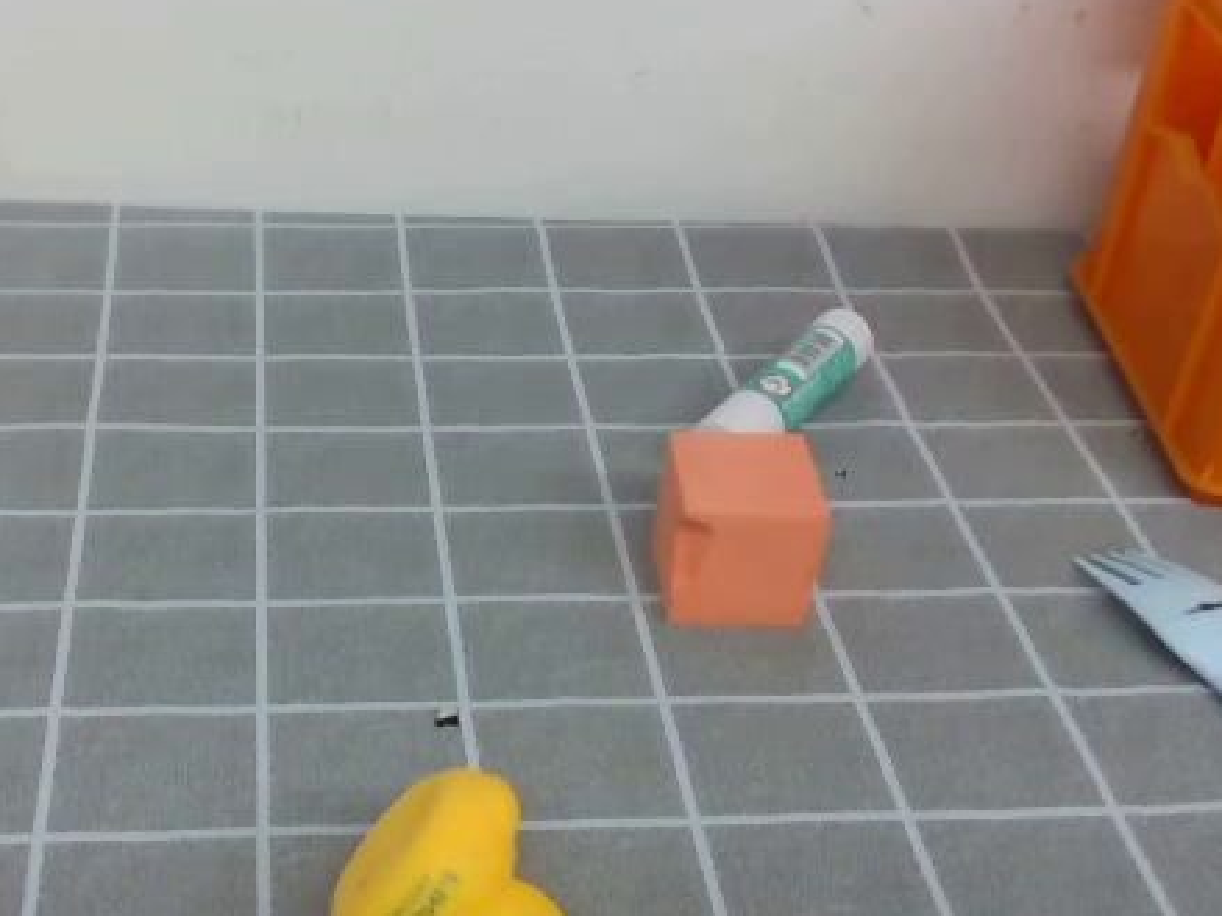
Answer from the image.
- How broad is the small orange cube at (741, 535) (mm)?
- roughly 44 mm
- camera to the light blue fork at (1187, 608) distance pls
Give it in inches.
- Looks like 17.6 in.
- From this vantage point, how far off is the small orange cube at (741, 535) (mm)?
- 424 mm or so.
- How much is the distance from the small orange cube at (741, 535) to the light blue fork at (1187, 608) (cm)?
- I'd say 12.5 cm.
